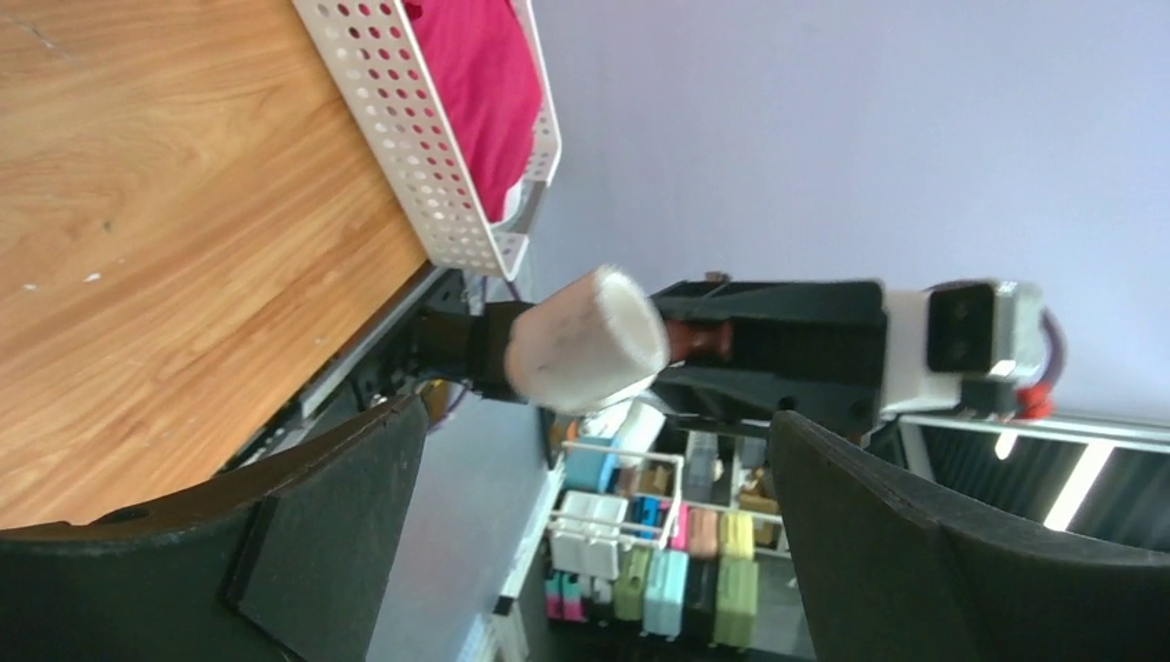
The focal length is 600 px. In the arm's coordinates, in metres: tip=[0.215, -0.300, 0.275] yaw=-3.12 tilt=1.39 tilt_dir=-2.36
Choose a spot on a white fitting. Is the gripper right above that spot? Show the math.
White fitting: pixel (587, 355)
Where the gripper would land: left of the picture
Gap right in the picture: about 0.009 m
Gap up in the picture: about 0.012 m
Picture right, in the arm's axes = (cos(yaw), sin(yaw)) = (cos(-3.12), sin(-3.12)) = (-1.000, -0.022)
Picture up, in the arm's axes = (-sin(yaw), cos(yaw)) = (0.022, -1.000)
Move = gap right * picture right + gap up * picture up = 0.009 * (-1.000, -0.022) + 0.012 * (0.022, -1.000) = (-0.009, -0.012) m
Goal = tip + move = (0.215, -0.300) + (-0.009, -0.012) = (0.206, -0.312) m
Distance to move = sqrt((-0.009)^2 + (-0.012)^2) = 0.015 m
Lined up (within 0.02 m)? 0.015 < 0.02, so yes
